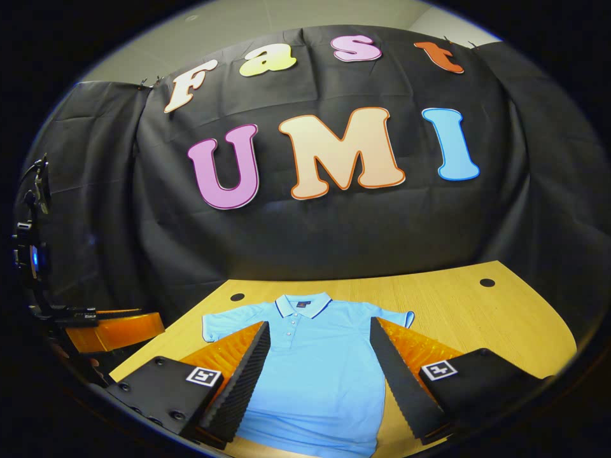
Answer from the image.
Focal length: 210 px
Input: Given 48 cm, is point [387, 244] nearer the camera than that?
Output: No.
Input: What's the distance from my viewpoint to point [349, 305] (centimeters)? Round it. Leave out the unit.
Output: 53
Input: how far point [352, 314] from point [254, 195]
[centimeters] Round it. Leave out the unit.
Output: 51
Input: Point [352, 314] is it farther from camera than point [170, 177]?
Output: No.
Input: Tell me the distance from the viewpoint to point [408, 119]. [centimeters] Round it. Leave out the unit.
Output: 52
Input: Point [254, 195]: less than 50 cm from camera?
Output: No.
Input: So how far away from us is point [249, 158] in this picture (centimeters)? Round it. Leave out the unit.
Output: 62
